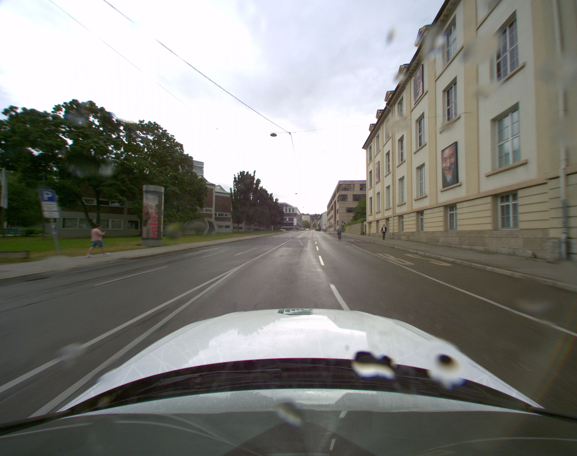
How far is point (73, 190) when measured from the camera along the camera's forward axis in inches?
863

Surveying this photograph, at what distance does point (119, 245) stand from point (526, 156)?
24.5 meters

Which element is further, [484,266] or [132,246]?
[132,246]

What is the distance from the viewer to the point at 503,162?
40.0 feet

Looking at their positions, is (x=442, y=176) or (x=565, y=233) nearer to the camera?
(x=565, y=233)

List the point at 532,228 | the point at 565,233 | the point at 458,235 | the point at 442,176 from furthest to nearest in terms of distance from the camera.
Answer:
the point at 442,176 → the point at 458,235 → the point at 532,228 → the point at 565,233

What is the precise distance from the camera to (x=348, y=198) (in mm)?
74675

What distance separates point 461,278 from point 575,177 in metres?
6.15

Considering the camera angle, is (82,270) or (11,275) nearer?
(11,275)

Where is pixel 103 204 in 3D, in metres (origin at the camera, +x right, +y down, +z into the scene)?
(-33.57, -3.98, 38.42)

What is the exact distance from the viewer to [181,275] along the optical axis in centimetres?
720

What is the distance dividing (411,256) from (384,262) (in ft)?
10.6

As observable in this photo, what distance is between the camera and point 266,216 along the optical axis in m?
68.5

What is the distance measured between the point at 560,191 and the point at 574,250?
218cm

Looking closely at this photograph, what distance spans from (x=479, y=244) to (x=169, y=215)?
31.5m

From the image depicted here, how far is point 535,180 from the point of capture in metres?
9.81

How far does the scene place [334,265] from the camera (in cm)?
870

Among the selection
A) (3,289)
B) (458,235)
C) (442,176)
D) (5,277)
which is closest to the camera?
(3,289)

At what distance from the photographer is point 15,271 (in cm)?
752

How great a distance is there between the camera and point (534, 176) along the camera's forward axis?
10.1 meters

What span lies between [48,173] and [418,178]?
37.3 m

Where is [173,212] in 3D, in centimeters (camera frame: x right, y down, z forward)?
(-1556, -178, 2817)

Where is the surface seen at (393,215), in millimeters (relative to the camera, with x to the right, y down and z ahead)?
(12657, -1344, 27191)
